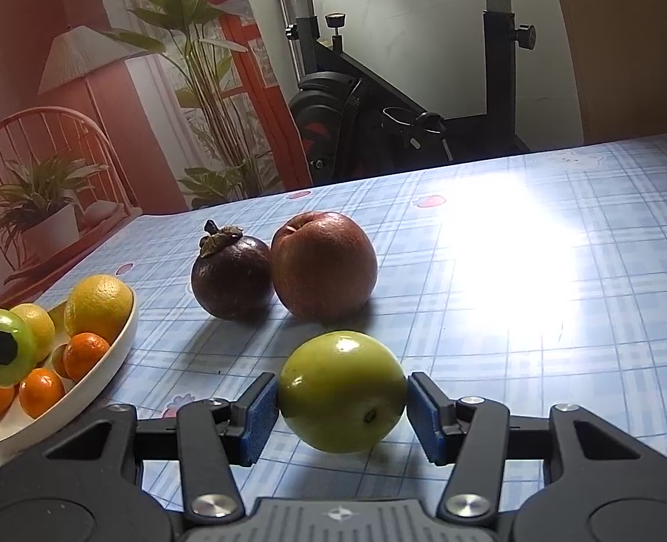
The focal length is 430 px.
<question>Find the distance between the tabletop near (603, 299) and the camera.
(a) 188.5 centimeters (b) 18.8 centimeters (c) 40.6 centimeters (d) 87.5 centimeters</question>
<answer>(b) 18.8 centimeters</answer>
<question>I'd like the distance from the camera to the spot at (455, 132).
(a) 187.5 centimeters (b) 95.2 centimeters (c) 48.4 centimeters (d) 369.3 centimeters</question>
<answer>(b) 95.2 centimeters</answer>
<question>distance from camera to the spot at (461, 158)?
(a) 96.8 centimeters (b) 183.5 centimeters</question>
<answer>(a) 96.8 centimeters</answer>
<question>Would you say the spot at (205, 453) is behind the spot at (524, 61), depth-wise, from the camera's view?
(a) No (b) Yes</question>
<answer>(a) No</answer>
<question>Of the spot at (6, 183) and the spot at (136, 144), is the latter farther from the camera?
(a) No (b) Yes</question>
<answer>(b) Yes</answer>
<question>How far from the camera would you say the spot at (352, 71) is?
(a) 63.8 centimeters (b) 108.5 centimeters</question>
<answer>(b) 108.5 centimeters</answer>
